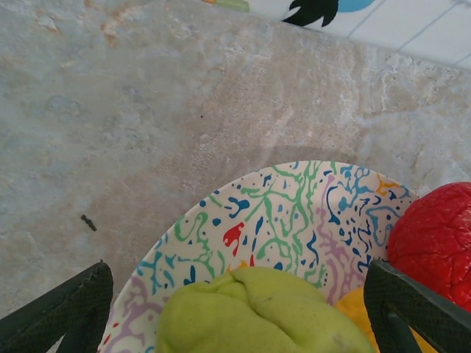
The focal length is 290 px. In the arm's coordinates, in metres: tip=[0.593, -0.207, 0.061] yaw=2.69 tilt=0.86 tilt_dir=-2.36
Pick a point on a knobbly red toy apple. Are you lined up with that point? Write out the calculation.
Knobbly red toy apple: pixel (434, 243)
Going straight down, the gripper lands at: (211, 276)
Offset right in the picture ≈ 0.100 m
Offset up in the picture ≈ 0.013 m
Picture right, in the arm's axes = (cos(yaw), sin(yaw)) = (cos(2.69), sin(2.69)) = (-0.900, 0.436)
Picture up, in the arm's axes = (-sin(yaw), cos(yaw)) = (-0.436, -0.900)
Move = offset right × picture right + offset up × picture up = 0.100 × (-0.900, 0.436) + 0.013 × (-0.436, -0.900) = (-0.096, 0.032) m
New position = tip + move = (0.593, -0.207) + (-0.096, 0.032) = (0.497, -0.175) m
Length of the move = √((-0.096)² + 0.032²) = 0.101 m
Lined up (within 0.02 m)? 0.101 ≥ 0.02, so no
